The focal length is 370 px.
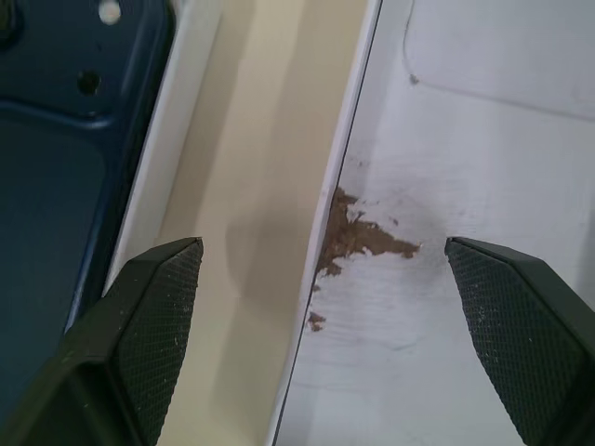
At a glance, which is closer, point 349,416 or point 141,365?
point 141,365

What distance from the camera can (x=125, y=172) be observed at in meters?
0.10

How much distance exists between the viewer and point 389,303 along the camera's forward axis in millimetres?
120

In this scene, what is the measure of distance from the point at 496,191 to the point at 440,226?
0.071 feet

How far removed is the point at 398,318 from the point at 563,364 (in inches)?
2.39

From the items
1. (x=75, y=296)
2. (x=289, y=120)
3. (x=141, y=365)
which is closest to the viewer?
(x=141, y=365)

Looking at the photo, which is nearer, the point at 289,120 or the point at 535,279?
the point at 535,279

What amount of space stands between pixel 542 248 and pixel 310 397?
89mm

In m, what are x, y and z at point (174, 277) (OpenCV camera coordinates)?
(-0.026, 0.012, 0.081)

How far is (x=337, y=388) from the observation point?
0.401ft

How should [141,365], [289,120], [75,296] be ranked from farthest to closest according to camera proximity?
1. [289,120]
2. [75,296]
3. [141,365]

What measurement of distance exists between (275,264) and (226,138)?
46 mm

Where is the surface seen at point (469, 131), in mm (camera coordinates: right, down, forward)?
(59, -31, 123)

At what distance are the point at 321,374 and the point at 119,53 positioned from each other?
0.377ft

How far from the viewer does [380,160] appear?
0.405 feet

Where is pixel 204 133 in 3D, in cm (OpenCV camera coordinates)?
(-3.1, -3.1, 12.6)

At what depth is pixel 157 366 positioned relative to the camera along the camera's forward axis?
0.227 ft

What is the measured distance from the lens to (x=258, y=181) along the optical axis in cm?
12.5

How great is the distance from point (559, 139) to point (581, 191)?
0.02m

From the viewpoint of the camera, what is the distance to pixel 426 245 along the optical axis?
120 millimetres

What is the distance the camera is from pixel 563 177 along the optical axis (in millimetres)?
115

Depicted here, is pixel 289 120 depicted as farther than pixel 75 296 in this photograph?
Yes

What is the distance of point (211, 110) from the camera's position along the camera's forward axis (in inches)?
4.99
